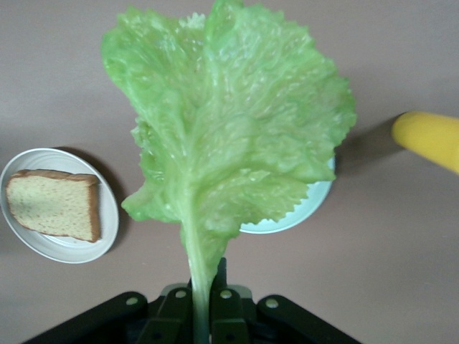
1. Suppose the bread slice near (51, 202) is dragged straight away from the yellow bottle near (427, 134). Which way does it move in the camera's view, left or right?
left
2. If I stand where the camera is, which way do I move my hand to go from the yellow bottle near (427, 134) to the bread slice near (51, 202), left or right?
left
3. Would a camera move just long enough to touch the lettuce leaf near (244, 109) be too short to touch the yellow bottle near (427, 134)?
yes
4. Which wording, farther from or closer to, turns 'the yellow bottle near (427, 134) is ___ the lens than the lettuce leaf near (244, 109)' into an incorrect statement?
closer to
